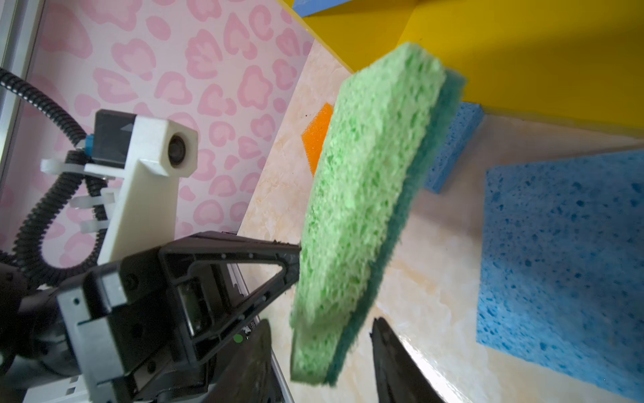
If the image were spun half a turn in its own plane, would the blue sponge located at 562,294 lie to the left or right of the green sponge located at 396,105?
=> Left
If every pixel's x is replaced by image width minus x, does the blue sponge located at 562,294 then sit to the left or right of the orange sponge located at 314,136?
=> Left
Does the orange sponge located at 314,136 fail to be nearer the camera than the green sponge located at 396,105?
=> Yes
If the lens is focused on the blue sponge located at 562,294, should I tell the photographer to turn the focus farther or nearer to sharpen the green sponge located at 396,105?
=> Nearer
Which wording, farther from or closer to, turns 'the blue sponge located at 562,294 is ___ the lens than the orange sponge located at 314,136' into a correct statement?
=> Closer to
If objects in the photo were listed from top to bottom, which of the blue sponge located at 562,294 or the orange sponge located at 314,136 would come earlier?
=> The orange sponge
